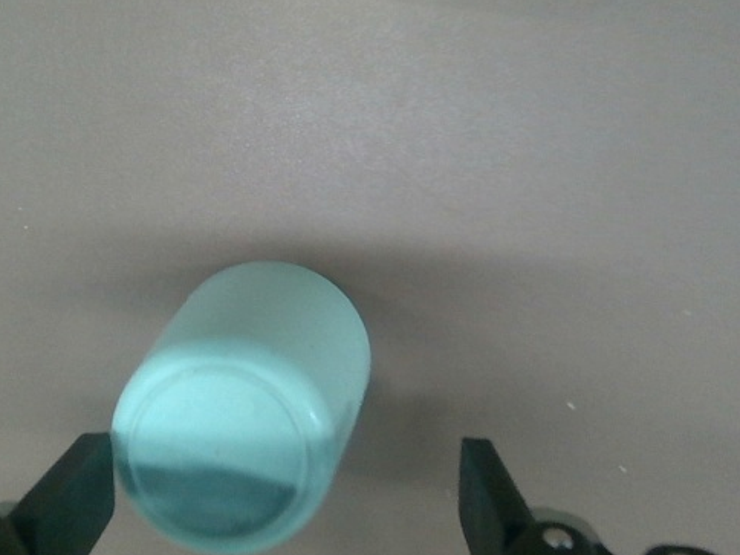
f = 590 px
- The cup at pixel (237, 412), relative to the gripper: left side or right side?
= left
